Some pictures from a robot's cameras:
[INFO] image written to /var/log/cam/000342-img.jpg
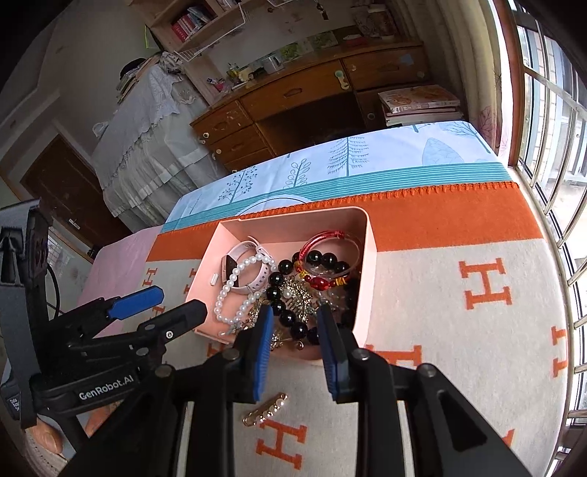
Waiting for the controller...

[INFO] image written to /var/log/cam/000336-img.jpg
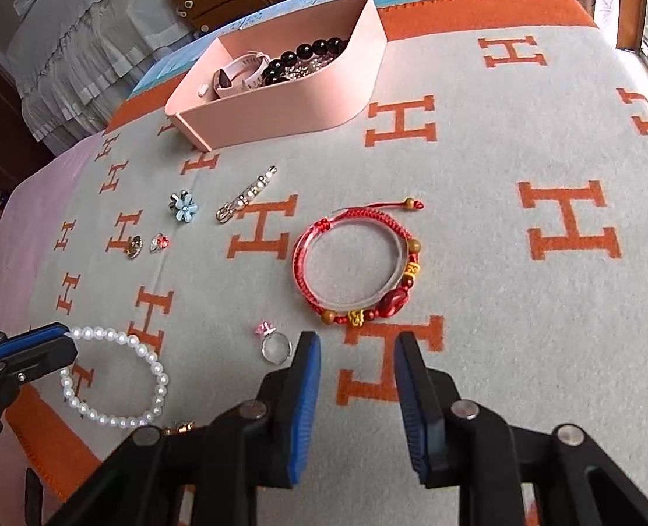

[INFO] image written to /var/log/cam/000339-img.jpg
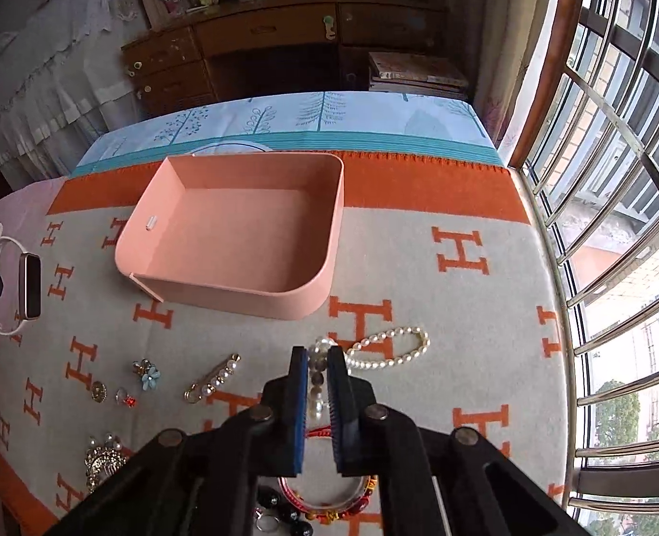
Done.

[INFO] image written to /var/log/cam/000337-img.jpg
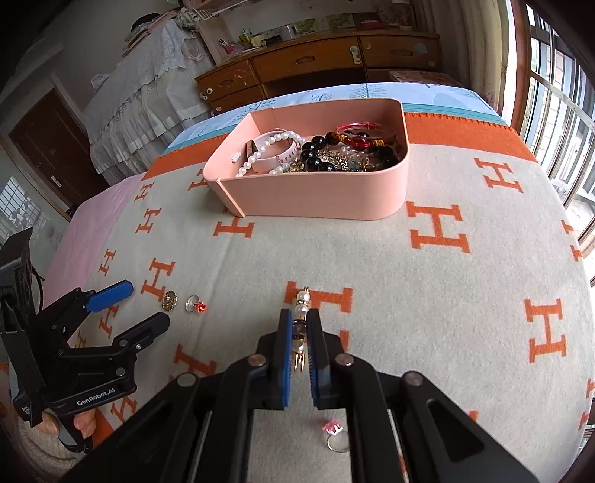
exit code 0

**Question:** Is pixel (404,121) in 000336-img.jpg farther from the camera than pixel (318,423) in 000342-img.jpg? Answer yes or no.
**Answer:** yes

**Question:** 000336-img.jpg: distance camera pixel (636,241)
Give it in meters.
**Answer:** ~0.119 m

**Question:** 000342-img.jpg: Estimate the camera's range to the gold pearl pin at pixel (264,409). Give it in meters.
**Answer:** ~0.163 m

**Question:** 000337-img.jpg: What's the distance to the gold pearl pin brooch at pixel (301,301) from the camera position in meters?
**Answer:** ~0.139 m

